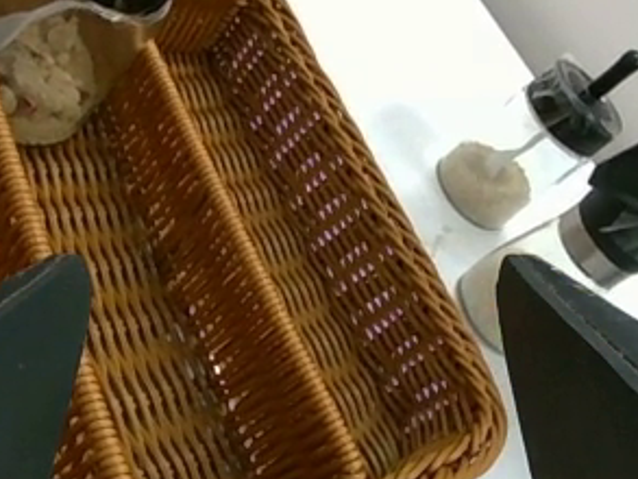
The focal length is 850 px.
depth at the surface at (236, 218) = 33.6 cm
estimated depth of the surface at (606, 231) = 44.3 cm
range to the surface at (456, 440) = 35.2 cm
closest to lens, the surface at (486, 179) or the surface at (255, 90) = The surface at (255, 90)
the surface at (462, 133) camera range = 64.2 cm
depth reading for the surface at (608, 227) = 44.2 cm
